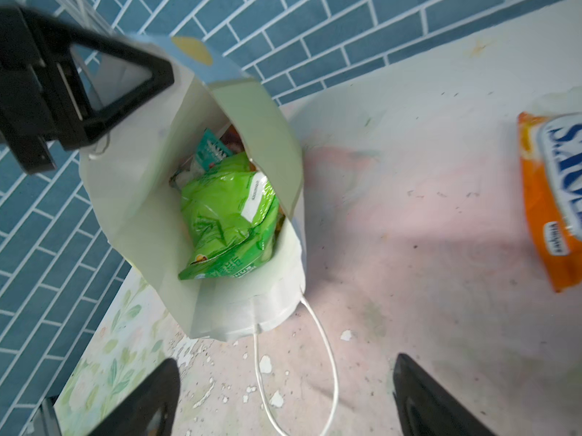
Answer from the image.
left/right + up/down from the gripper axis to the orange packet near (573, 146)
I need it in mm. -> 205 to the right; 59 up
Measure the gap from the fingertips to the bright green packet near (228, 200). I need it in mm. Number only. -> 181
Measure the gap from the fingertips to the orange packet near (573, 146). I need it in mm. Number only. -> 241
